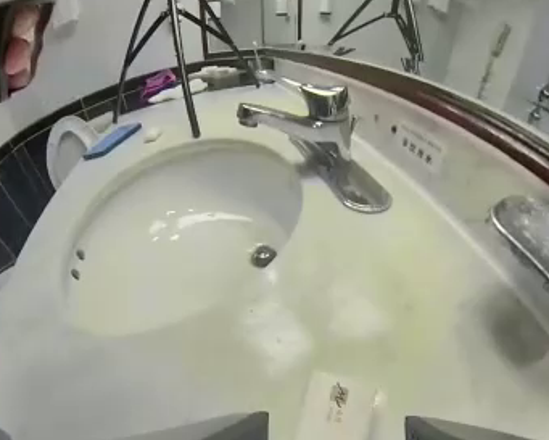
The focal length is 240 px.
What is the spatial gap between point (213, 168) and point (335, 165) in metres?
0.221

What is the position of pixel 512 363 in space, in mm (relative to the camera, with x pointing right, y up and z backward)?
(187, -104, -107)

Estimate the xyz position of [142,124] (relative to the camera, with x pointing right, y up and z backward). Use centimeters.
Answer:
(-38.2, 28.3, -70.9)

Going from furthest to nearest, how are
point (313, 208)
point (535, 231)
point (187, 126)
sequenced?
1. point (187, 126)
2. point (313, 208)
3. point (535, 231)

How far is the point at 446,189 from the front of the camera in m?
0.256

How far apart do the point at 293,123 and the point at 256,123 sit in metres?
0.048

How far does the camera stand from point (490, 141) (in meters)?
0.186

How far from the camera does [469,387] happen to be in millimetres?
105

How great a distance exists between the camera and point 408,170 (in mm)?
327

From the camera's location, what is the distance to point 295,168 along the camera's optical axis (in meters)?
0.377

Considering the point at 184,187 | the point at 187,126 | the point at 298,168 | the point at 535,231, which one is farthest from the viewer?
the point at 187,126

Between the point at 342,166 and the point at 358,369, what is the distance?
0.965 feet

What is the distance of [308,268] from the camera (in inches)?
8.59

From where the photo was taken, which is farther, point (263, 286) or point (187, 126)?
point (187, 126)

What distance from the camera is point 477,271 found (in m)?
0.187

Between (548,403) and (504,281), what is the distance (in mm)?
130

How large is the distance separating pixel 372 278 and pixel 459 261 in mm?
102

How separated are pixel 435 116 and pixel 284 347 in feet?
1.004

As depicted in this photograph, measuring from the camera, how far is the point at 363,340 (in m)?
0.154

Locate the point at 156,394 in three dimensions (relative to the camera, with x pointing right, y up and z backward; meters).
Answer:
(-0.093, -0.115, -0.143)

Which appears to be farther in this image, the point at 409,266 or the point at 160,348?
the point at 409,266

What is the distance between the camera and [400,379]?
0.409ft

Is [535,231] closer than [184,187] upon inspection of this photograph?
Yes
